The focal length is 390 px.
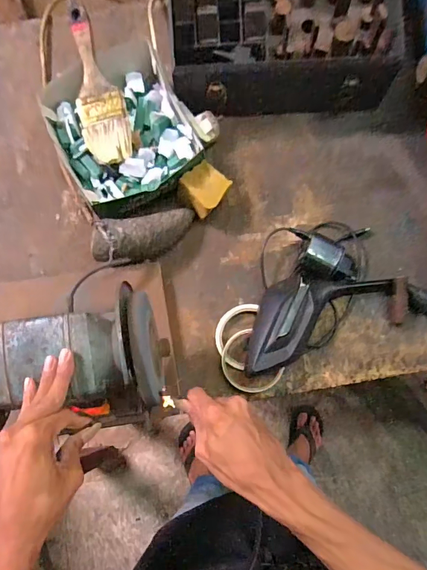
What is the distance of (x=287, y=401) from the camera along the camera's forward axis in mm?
1254

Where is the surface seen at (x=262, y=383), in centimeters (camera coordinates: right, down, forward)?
(6.7, 14.1, 52.9)

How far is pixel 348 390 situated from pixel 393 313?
0.816 m

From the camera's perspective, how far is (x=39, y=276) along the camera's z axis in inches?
22.92

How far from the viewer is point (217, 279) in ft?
1.890

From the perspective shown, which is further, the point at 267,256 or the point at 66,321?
the point at 267,256

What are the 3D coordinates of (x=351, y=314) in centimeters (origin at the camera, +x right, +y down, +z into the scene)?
(19.3, 4.8, 55.4)

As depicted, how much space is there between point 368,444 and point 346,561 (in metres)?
1.079

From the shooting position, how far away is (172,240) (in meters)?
0.565

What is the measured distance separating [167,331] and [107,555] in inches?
42.15

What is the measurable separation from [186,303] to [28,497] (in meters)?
0.331

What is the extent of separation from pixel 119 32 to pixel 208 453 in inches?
24.23

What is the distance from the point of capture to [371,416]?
1244 mm

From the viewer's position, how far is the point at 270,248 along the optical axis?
0.592 metres

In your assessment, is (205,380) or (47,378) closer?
(47,378)

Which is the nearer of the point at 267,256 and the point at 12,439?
the point at 12,439

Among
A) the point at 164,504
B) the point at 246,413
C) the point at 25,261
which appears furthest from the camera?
the point at 164,504

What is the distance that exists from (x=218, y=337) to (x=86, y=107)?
1.106 feet

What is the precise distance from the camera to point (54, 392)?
35.3cm

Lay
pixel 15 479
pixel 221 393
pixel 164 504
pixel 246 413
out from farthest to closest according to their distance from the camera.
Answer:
pixel 164 504 > pixel 221 393 > pixel 246 413 > pixel 15 479

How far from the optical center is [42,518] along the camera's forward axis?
282 mm

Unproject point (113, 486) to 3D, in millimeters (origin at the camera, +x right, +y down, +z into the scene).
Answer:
(-340, 683, 1201)

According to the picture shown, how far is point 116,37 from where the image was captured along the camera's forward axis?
26.36 inches
